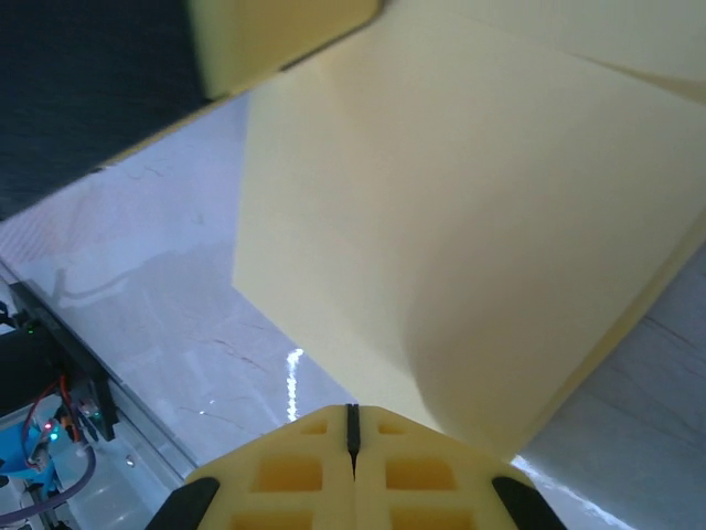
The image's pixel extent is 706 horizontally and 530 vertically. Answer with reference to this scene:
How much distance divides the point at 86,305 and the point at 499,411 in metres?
0.282

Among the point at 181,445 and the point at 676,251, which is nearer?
the point at 676,251

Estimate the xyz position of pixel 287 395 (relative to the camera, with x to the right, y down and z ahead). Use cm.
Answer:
(-2.1, 4.4, 14.8)

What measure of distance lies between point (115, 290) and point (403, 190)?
20.3 centimetres

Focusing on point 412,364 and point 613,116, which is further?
point 412,364

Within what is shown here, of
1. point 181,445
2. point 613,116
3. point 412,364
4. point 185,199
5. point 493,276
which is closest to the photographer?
point 613,116

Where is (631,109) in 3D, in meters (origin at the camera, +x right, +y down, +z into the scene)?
(0.040, -0.022, 0.060)

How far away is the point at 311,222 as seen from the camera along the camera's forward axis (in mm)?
112

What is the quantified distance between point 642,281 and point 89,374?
0.339 m

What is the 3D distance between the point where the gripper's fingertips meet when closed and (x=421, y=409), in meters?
0.022

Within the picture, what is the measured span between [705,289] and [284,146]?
0.090 metres

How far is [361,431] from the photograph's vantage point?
77 mm

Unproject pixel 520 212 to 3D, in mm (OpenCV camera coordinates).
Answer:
(30, -9, 76)

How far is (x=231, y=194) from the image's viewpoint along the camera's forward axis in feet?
0.436

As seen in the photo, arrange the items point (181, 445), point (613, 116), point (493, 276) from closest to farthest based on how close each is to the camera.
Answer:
point (613, 116) → point (493, 276) → point (181, 445)

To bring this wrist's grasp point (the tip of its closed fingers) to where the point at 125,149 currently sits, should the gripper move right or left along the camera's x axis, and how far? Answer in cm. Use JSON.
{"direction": "left", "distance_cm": 3.2}

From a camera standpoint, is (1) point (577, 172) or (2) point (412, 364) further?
(2) point (412, 364)

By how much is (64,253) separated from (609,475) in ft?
1.021

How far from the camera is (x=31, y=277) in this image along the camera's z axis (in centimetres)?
37.7

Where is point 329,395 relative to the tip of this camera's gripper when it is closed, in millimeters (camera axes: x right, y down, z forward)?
(-7, 4, 39)

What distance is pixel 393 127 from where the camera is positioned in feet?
0.286

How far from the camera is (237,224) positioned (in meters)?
0.136

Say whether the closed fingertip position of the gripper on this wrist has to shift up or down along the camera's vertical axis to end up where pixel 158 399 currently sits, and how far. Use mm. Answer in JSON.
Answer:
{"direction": "down", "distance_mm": 40}

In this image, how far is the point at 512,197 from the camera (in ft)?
0.249

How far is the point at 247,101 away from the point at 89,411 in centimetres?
32.7

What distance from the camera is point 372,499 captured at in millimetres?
58

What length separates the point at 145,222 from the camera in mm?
181
